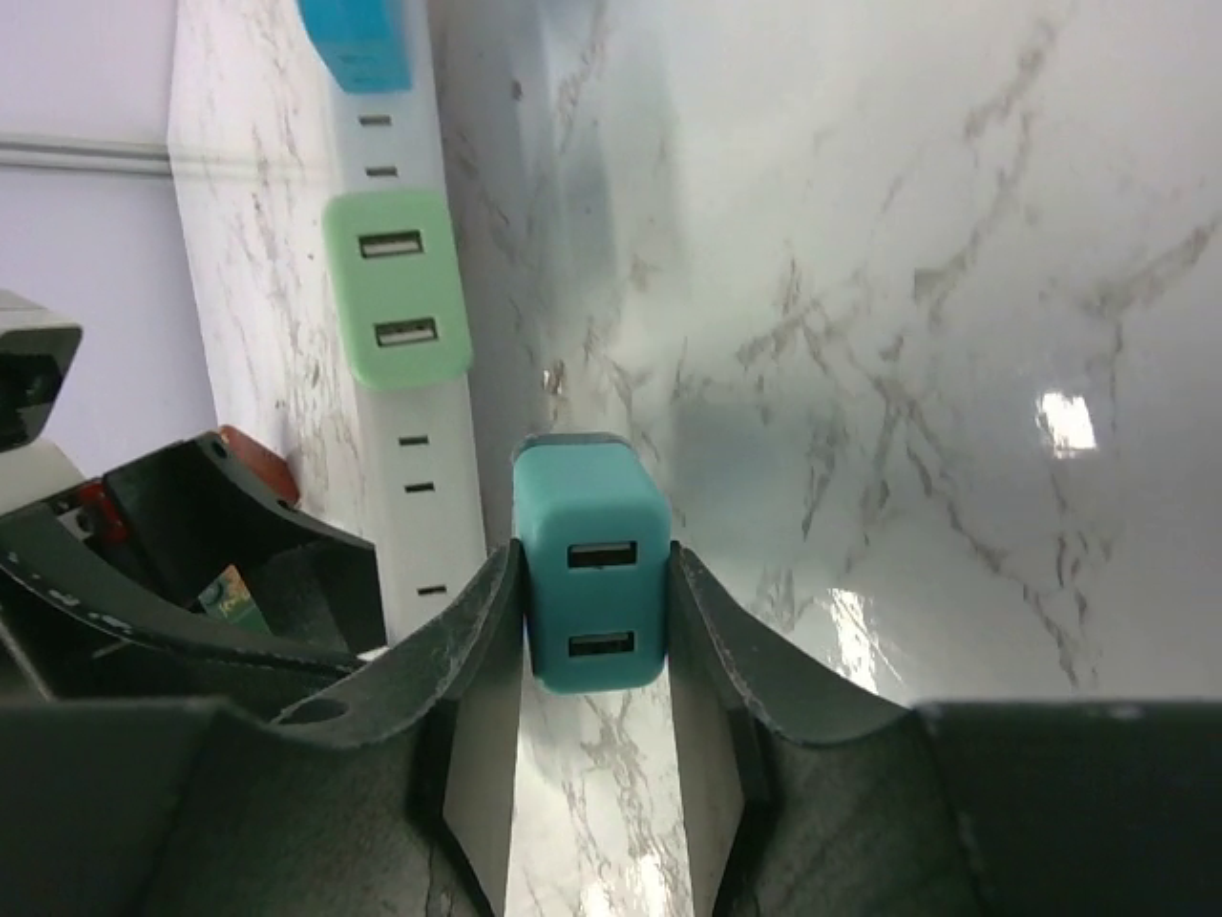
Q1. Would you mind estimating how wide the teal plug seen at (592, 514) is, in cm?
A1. roughly 2.6cm

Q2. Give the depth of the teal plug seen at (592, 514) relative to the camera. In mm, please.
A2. roughly 136mm

